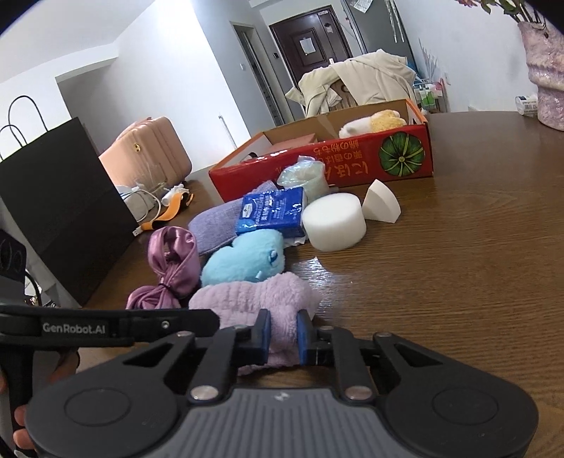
The image puts the black paper bag at (59, 211) at a depth of thirty-five centimetres.
From the lens, the pink suitcase at (148, 151) is about sixty-one centimetres away.
The distance from the camera to the lilac fluffy towel at (254, 296) is fifteen centimetres.
The white wedge sponge at (382, 206) is at a depth of twenty-four centimetres.
Checking pixel (316, 126) against pixel (141, 337), the one with less depth is pixel (141, 337).
Compared with pixel (420, 162), pixel (145, 65) is farther from the lens by one hundred ninety-nine centimetres.
Between pixel (173, 359) and pixel (448, 351), the one more in the foreground is pixel (173, 359).
